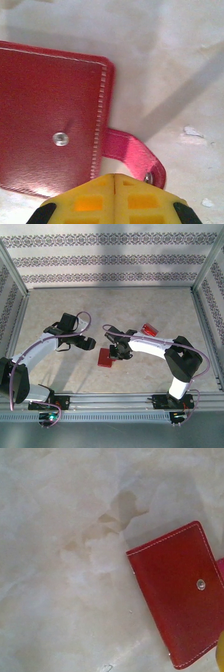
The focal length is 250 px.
**So is point (61,539) further from the camera than 29 cm, would you say? (yes/no)**
No.

**Quick one: depth of point (102,509)?**
20.4 cm.

**Depth estimate for point (184,565), please.**
21.3 cm.

